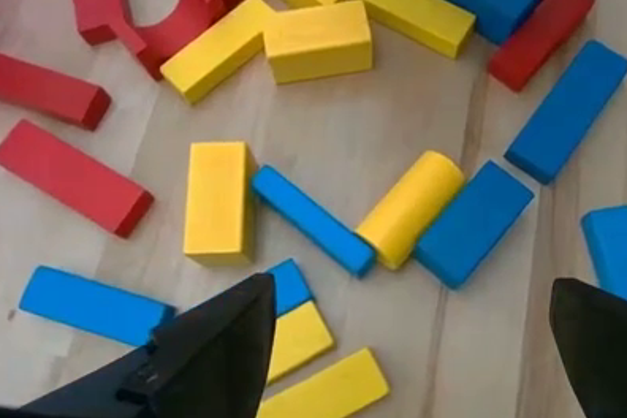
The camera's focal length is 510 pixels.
Question: gripper aperture needed for the red block @ (51, 165)?
Answer: Somewhere near 2.8 cm.

Question: What is the maximum extent of the yellow block @ (406, 211)?
Answer: Best guess, 6.0 cm.

Question: What's the distance from my viewpoint to the red block @ (51, 165)?
Answer: Somewhere near 28.7 cm.

Question: Can you estimate how wide the yellow block @ (406, 211) actually is?
Answer: Roughly 2.6 cm.

Question: What's the grasp width for the blue block @ (554, 132)?
Answer: Maybe 2.9 cm.

Question: I'd like the distance from the camera to the yellow block @ (406, 211).
Answer: Looks like 26.2 cm.

Question: Can you measure the red block @ (51, 165) to the yellow block @ (406, 211)?
Answer: Looks like 20.1 cm.

